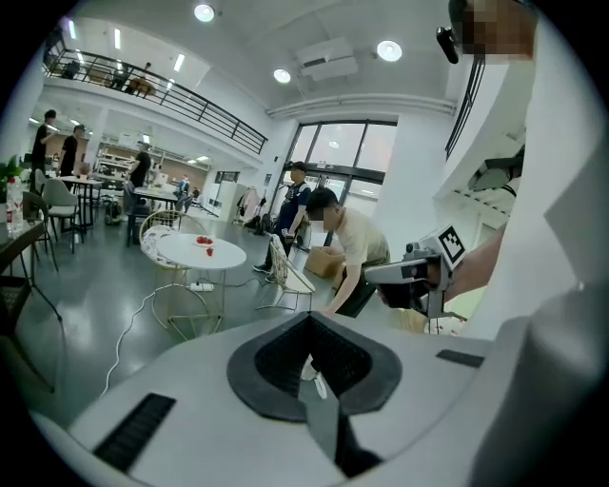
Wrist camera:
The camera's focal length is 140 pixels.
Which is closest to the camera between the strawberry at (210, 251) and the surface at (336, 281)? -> The strawberry at (210, 251)
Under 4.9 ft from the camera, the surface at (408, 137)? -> No
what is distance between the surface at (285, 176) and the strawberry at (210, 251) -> 15.7 ft
